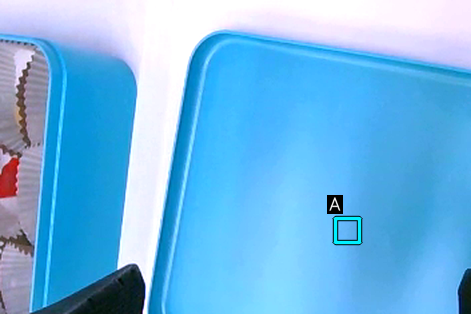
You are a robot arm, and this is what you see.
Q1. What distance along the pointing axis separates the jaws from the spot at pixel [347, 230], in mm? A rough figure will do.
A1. 82 mm

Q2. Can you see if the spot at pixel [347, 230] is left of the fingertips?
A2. nope

